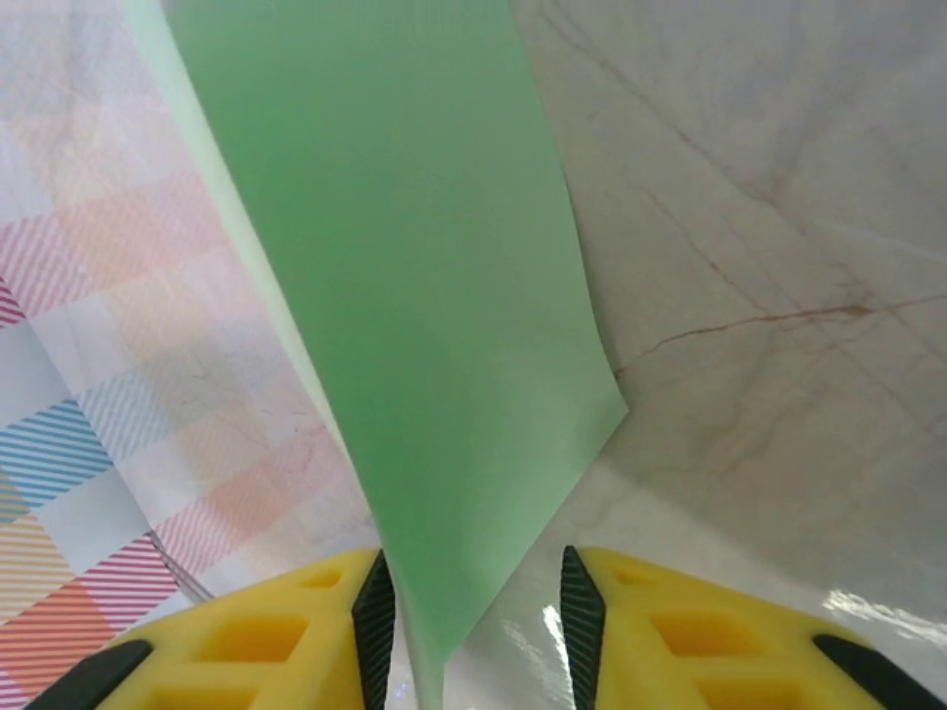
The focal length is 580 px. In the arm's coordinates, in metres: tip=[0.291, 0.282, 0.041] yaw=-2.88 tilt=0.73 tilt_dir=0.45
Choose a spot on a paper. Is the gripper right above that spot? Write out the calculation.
Paper: pixel (429, 326)
Going straight down, the gripper lands at: (524, 527)
Error right in the image ≈ -0.016 m
Error up in the image ≈ 0.036 m
Image right, in the arm's axes = (cos(yaw), sin(yaw)) = (cos(-2.88), sin(-2.88)) = (-0.966, -0.259)
Image up, in the arm's axes = (-sin(yaw), cos(yaw)) = (0.259, -0.966)
Move = error right × image right + error up × image up = -0.016 × (-0.966, -0.259) + 0.036 × (0.259, -0.966) = (0.025, -0.031) m
Target = tip + move = (0.291, 0.282) + (0.025, -0.031) = (0.316, 0.251) m
Length of the move = √(0.025² + (-0.031)²) = 0.040 m
Lined up (within 0.02 m)? 0.040 ≥ 0.02, so no
